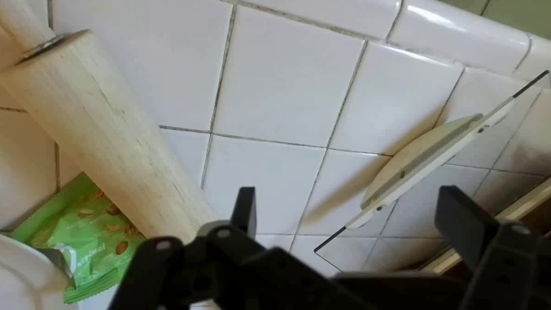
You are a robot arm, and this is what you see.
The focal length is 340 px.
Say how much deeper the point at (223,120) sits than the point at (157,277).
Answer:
0.197 metres.
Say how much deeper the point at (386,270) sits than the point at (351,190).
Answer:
0.102 metres.
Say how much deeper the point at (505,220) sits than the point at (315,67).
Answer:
0.148 metres.
